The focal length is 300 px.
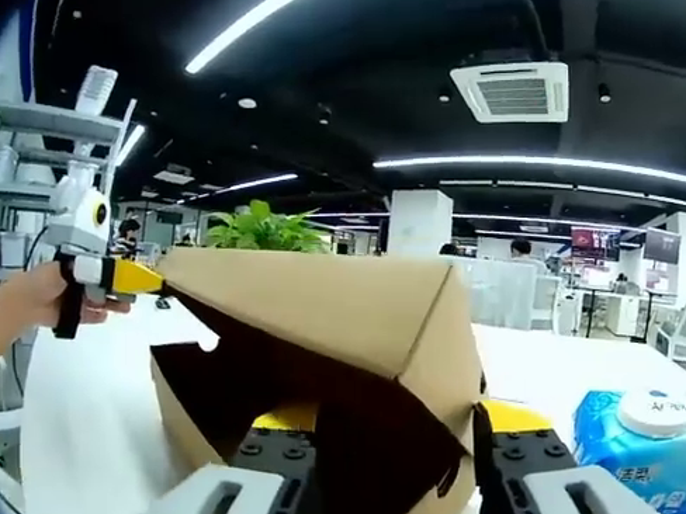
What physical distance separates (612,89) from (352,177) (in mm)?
3975

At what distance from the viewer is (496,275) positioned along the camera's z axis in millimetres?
1028

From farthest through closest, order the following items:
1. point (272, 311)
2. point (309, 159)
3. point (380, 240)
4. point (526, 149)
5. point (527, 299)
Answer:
point (380, 240), point (309, 159), point (526, 149), point (527, 299), point (272, 311)

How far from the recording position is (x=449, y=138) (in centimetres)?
348.3

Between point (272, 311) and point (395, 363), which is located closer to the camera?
point (395, 363)

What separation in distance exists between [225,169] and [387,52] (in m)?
3.82

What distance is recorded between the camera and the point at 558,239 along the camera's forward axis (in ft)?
13.78

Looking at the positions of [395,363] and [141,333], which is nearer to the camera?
[395,363]

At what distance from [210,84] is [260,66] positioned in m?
0.71

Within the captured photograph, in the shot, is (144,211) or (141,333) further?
(144,211)

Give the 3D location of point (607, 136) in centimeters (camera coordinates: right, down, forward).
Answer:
(306.3, -153.8, 224.9)

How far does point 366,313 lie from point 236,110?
3.95 metres

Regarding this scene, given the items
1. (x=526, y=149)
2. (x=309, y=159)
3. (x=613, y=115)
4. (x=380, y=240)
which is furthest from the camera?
(x=380, y=240)

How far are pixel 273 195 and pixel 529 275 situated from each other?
5.10m

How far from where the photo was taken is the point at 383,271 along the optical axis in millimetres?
94

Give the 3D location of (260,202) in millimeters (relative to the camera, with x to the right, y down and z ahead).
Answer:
(-228, -148, 785)

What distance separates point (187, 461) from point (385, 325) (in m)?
0.25

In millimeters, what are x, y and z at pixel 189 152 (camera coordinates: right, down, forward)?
(-2699, -1782, 4368)

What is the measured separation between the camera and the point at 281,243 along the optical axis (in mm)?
795

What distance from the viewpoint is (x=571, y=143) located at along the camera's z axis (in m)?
2.71

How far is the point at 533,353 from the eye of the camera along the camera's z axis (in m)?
0.60

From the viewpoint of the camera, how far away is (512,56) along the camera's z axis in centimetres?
169.3

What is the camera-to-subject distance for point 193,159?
465.0 cm
